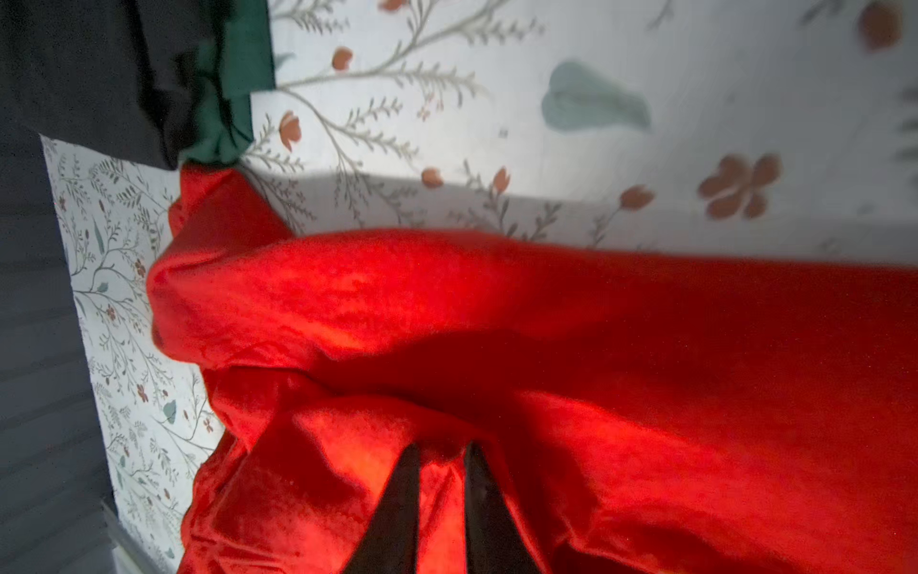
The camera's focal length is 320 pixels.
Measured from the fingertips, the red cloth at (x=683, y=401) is 68 mm away.
